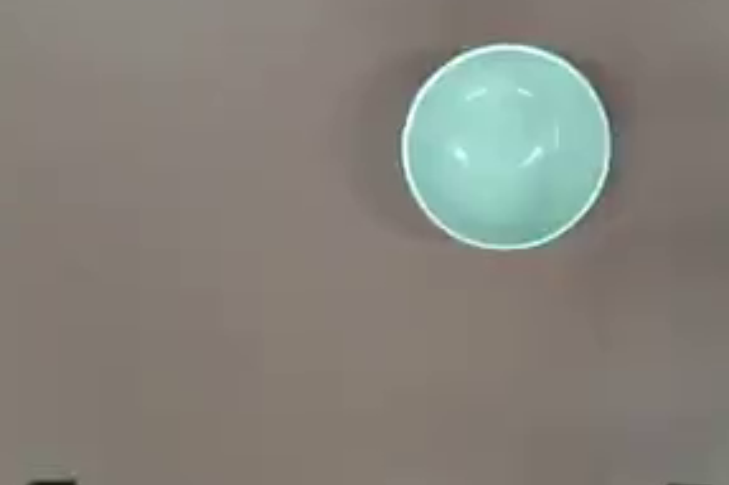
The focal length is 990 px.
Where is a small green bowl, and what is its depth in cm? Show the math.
Position in the image: (509, 146)
Endpoints: (402, 147), (613, 147)
Apparent span = 613 − 402 = 211 px
Physical span ≈ 12.4 cm
Distance from the camera = focal length × physical span / apparent span = 990 × 12.4 / 211 = 58.2 cm
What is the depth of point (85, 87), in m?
0.62
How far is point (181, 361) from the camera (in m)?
0.65
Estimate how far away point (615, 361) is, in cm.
65.2
